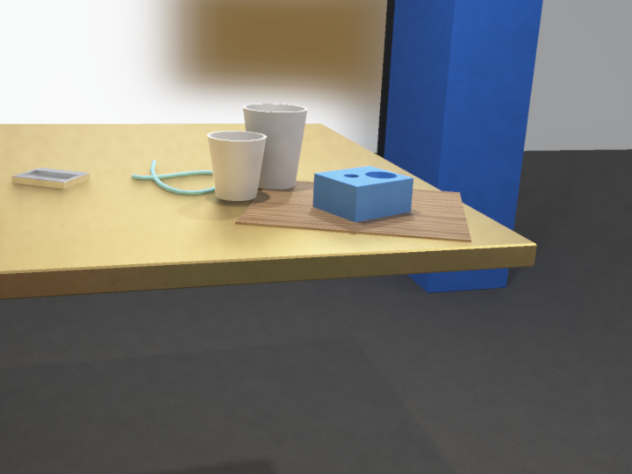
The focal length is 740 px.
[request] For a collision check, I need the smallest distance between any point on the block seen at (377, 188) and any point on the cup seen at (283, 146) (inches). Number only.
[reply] 3
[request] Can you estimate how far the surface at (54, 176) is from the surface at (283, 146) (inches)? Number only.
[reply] 12
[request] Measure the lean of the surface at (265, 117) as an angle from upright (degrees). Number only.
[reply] 7
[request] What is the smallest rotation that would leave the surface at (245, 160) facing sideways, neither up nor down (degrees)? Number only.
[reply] 8
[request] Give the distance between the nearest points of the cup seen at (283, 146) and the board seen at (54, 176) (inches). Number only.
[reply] 9
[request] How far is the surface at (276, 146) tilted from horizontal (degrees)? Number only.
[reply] 83
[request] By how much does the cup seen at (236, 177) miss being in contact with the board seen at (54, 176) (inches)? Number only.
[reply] 7
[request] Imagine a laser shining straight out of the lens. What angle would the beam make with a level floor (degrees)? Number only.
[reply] 17
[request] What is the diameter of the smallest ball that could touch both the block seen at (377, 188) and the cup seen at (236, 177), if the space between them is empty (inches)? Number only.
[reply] 3
